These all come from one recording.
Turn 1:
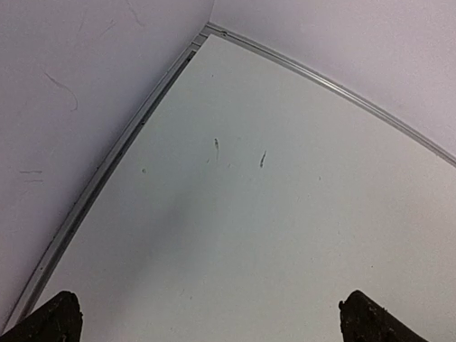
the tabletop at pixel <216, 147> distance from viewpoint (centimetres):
39
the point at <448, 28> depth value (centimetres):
35
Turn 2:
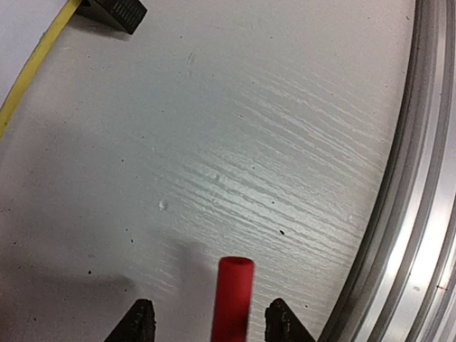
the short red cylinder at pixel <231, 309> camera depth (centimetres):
7
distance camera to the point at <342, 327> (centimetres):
13
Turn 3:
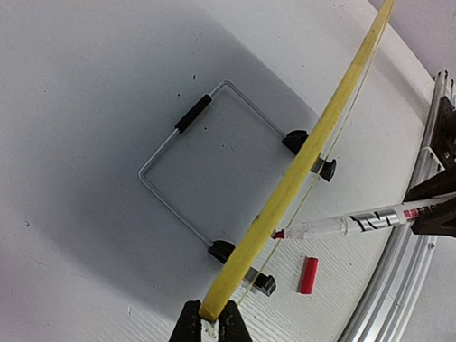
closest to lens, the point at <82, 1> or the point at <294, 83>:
point at <82, 1>
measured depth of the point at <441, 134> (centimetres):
51
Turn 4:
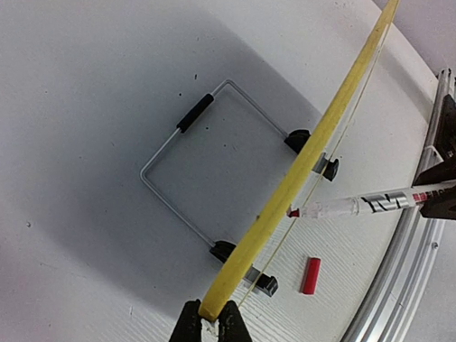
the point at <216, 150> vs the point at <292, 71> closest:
point at <216, 150>
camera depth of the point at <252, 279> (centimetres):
29
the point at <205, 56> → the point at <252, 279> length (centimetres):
25
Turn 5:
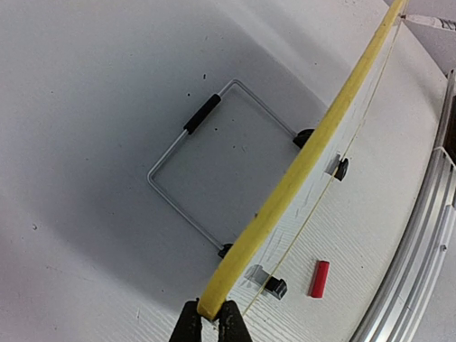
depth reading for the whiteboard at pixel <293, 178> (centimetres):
9
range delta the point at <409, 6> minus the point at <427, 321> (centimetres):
20
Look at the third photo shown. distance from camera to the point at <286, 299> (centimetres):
31
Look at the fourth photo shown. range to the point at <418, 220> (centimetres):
41
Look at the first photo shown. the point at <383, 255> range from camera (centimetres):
37
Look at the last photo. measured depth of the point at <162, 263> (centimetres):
26
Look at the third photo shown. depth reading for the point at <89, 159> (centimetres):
27
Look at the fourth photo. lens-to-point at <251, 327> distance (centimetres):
28
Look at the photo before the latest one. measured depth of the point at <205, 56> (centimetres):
35
